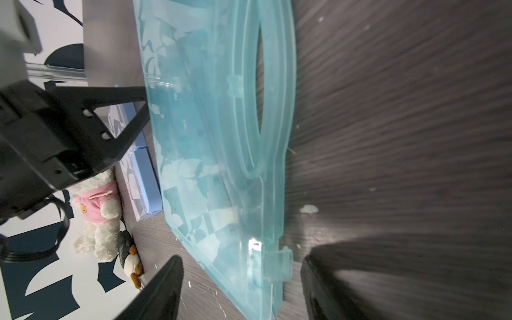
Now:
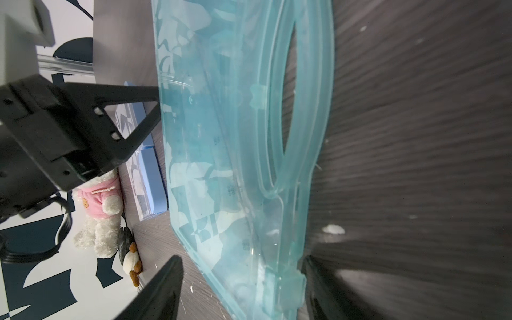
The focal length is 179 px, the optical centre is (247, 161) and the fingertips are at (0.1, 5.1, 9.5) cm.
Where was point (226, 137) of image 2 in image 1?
[208, 130]
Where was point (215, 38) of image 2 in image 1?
[194, 35]
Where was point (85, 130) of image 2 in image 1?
[75, 131]
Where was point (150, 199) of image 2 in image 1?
[145, 199]
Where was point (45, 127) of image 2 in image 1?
[35, 130]
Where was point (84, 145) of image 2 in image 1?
[75, 145]
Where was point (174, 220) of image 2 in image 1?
[168, 216]
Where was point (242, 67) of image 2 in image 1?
[218, 60]
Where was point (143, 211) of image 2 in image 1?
[139, 211]
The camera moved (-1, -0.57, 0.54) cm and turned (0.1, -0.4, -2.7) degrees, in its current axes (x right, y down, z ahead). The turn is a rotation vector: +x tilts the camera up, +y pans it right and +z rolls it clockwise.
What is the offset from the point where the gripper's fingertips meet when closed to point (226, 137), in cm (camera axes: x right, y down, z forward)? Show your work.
Match in image 1: (208, 130)
Lens distortion: small
Without the rotation = (208, 130) rotated by (-0.1, 0.4, 2.7) degrees = (211, 129)
Shift in x = 211 - 226 = -15 px
Pixels from centre = 211 - 247 = -36 px
Depth = (focal length × move right - pixels from centre × move ahead) / shift = (179 × (-1) - (-36) × 0.54) / (-15) = (-179 - (-19.44)) / (-15) = -159.56 / (-15) = 10.6 cm
Right of the camera = (x - centre x) × depth / focal length = (226 - 247) × 10.6 / 179 = -1.2 cm
Down from the camera = (y - centre y) × depth / focal length = (137 - 161) × 10.6 / 179 = -1.4 cm
Offset = (right, down, depth) - fingertips = (-1.2, -1.4, 10.6) - (0.1, 5.1, 9.5) = (-1.3, -6.5, 1.1) cm
Between the fingers? no
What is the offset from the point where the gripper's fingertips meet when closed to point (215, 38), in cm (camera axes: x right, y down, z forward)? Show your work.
Match in image 1: (194, 35)
Lens distortion: small
Without the rotation = (194, 35) rotated by (-0.1, 0.4, 2.7) degrees = (201, 33)
Shift in x = 201 - 215 = -14 px
Pixels from centre = 201 - 247 = -46 px
Depth = (focal length × move right - pixels from centre × move ahead) / shift = (179 × (-1) - (-46) × 0.54) / (-14) = (-179 - (-24.84)) / (-14) = -154.16 / (-14) = 11.0 cm
Right of the camera ≈ -1.9 cm
Down from the camera ≈ -7.1 cm
Offset = (right, down, depth) - fingertips = (-1.9, -7.1, 11.0) - (0.1, 5.1, 9.5) = (-2.0, -12.2, 1.5) cm
Between the fingers? no
